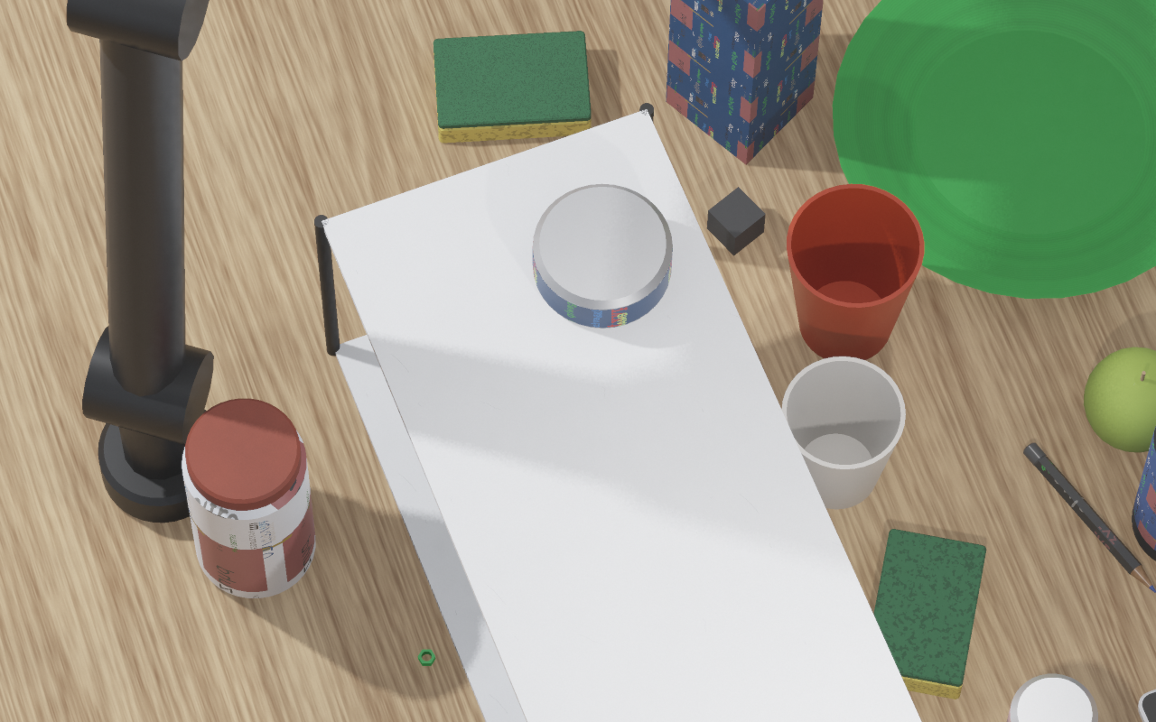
Question: Say the depth of the sponge at x=511, y=87.
A: 1.51 meters
B: 3.21 meters
C: 6.82 meters
D: 14.50 meters
Answer: B

Question: Say the depth of the cup at x=844, y=425.
A: 1.91 meters
B: 3.12 meters
Answer: B

Question: Say the depth of the plate at x=1010, y=136.
A: 3.22 meters
B: 9.03 meters
C: 5.39 meters
D: 1.93 meters
Answer: A

Question: Say the depth of the cube at x=736, y=221.
A: 3.17 meters
B: 4.71 meters
Answer: A

Question: Say the depth of pixel x=880, y=68.
A: 1.95 meters
B: 3.23 meters
C: 5.37 meters
D: 8.92 meters
Answer: B

